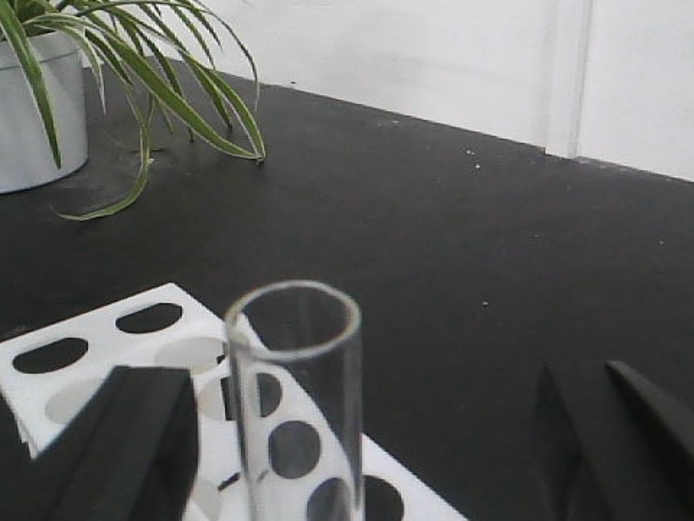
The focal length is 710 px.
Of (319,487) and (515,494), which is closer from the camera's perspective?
(319,487)

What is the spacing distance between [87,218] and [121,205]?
0.101ft

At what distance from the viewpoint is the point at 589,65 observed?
0.627 m

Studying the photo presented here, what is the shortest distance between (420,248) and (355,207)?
0.093 metres

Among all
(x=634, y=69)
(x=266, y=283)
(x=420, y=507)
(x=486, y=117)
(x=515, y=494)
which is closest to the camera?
(x=420, y=507)

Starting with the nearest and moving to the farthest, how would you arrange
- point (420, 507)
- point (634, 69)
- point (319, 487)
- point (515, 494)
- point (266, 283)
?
point (319, 487)
point (420, 507)
point (515, 494)
point (266, 283)
point (634, 69)

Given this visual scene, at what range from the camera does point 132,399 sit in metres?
0.103

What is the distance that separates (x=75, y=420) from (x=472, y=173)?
566 mm

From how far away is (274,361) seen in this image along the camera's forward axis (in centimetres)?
9.2

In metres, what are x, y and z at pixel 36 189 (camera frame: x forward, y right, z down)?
(0.635, -0.273, -0.063)

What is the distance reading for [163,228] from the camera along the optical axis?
21.86 inches

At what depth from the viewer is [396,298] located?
44.7cm

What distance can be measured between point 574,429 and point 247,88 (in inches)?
35.50

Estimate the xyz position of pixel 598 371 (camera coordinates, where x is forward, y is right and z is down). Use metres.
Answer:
(0.108, 0.038, 0.017)

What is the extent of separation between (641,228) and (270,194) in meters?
0.299

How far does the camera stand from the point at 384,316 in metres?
0.429

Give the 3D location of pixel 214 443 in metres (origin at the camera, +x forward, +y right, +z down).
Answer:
(0.198, -0.036, 0.050)

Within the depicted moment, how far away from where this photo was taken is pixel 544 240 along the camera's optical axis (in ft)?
1.682

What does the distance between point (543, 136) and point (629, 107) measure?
0.092 m

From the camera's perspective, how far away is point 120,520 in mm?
81

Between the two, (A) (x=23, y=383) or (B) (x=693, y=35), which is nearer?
(A) (x=23, y=383)

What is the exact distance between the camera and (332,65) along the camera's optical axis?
0.870 metres

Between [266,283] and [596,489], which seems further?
[266,283]
